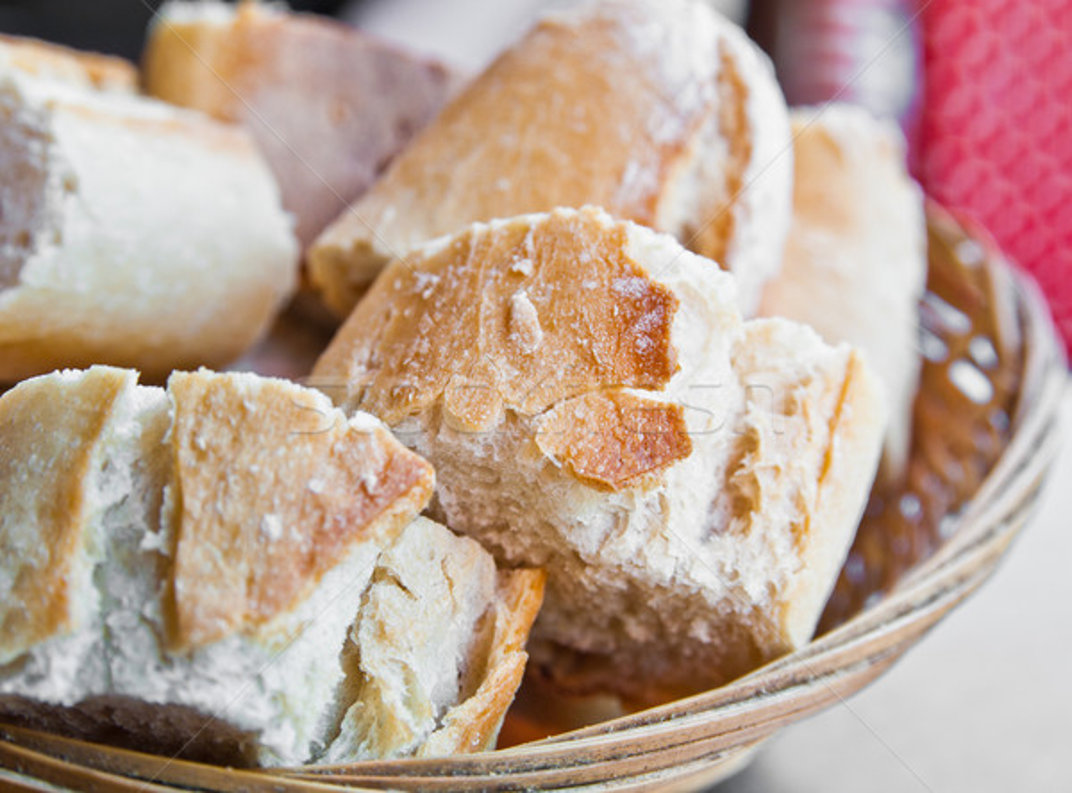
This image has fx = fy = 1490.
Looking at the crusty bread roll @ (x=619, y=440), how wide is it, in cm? The crusty bread roll @ (x=619, y=440): about 7.7 cm.
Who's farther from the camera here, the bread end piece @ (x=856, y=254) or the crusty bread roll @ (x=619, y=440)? Farther: the bread end piece
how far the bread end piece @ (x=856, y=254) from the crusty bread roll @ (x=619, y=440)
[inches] Roughly 4.8 in.
